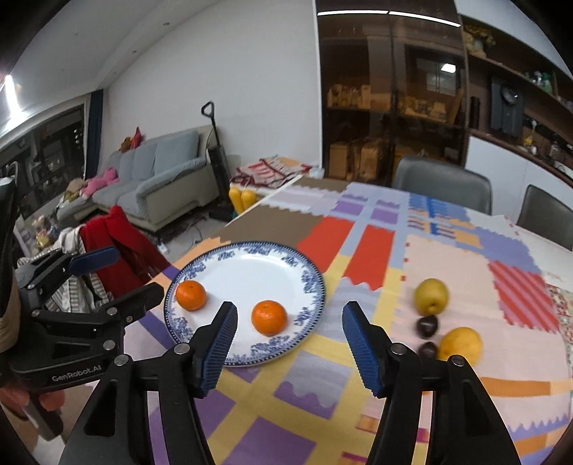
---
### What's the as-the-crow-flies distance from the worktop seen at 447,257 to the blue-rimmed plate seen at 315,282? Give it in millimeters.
~255mm

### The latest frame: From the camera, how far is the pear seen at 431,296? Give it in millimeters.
~215mm

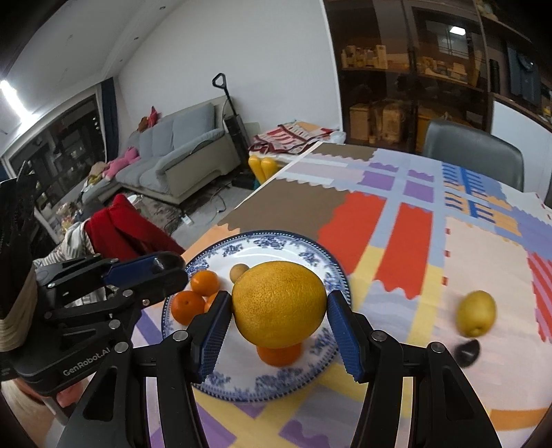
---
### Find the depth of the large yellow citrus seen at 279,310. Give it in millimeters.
~101mm

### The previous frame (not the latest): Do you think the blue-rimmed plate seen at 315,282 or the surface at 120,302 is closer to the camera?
the surface at 120,302

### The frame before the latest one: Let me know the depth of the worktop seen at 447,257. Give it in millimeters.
~324mm

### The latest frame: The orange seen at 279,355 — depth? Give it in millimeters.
~153mm

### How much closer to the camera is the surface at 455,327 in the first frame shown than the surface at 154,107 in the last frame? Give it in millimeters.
2123mm

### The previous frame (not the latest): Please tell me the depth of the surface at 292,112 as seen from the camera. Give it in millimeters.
~1448mm

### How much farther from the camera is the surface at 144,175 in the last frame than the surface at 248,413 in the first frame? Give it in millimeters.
1670mm

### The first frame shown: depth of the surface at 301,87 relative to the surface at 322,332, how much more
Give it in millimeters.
~1071mm

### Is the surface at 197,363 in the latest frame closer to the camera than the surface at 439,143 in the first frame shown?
yes

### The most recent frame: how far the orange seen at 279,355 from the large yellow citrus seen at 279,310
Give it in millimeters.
~78mm

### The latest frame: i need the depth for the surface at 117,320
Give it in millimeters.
~79mm

